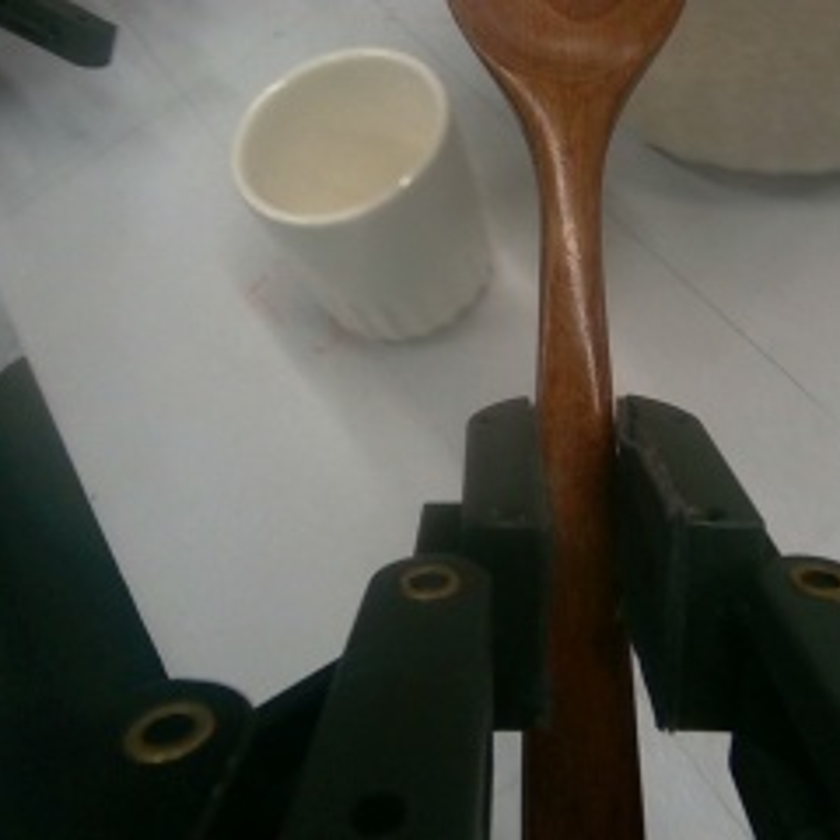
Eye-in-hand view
Taking depth into account, the small white cup at 348,148 and the wooden spoon at 565,50 are 14.1 centimetres apart.
The distance from the camera to the small white cup at 348,148 comes out to 24.4 centimetres.
The real width of the small white cup at 348,148 is roughly 5.7 centimetres.
